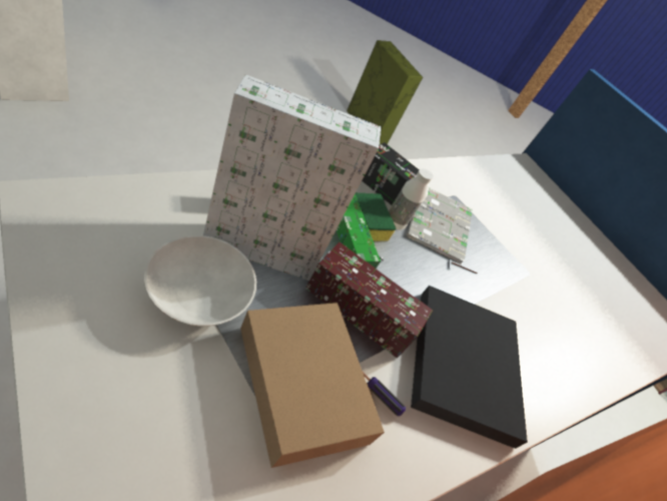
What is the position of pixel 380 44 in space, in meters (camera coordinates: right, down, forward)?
(0.224, -0.997, 2.273)

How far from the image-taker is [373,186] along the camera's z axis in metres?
1.044

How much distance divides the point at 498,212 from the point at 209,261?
74.1 cm

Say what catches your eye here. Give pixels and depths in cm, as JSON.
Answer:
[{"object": "book", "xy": [442, 225], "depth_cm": 103.4}, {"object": "box", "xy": [470, 369], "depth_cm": 77.7}, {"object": "sponge", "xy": [376, 215], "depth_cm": 93.4}]

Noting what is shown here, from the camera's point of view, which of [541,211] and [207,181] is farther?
[541,211]

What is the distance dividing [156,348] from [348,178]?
1.171 ft

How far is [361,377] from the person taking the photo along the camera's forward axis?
26.43 inches

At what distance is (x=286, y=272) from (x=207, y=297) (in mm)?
148

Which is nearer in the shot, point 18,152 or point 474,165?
point 474,165

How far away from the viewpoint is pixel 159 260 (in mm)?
698

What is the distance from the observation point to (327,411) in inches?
24.43

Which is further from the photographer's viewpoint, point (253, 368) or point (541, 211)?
point (541, 211)

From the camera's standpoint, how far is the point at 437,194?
3.622 ft

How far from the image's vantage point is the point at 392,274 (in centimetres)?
90.1

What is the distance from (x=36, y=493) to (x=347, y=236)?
591 mm

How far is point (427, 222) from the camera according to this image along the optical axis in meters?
1.022

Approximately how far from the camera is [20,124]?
5.628ft

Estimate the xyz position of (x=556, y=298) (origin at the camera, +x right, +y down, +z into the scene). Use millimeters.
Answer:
(477, 102, 1030)
